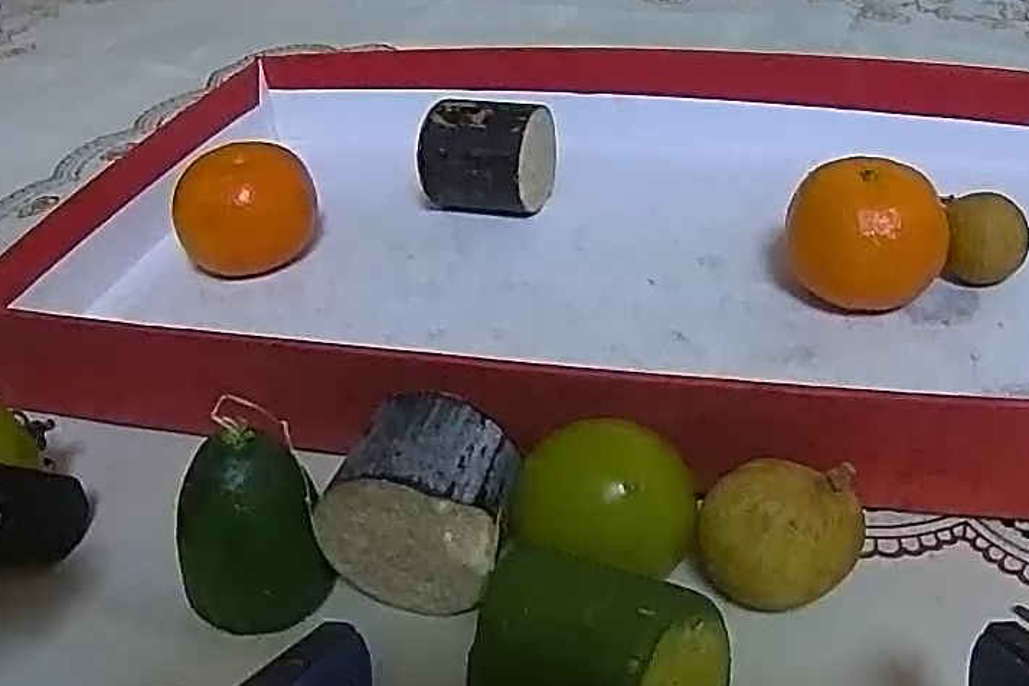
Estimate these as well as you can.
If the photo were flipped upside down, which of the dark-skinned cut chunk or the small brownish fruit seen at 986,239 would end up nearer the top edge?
the dark-skinned cut chunk

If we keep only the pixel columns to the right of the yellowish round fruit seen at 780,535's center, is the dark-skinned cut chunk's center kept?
no

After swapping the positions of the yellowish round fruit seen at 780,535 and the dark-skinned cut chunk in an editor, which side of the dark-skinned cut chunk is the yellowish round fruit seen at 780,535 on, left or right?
left

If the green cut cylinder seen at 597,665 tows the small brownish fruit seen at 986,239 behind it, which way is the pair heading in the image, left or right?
left

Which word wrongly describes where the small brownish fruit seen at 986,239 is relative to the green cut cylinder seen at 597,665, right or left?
left

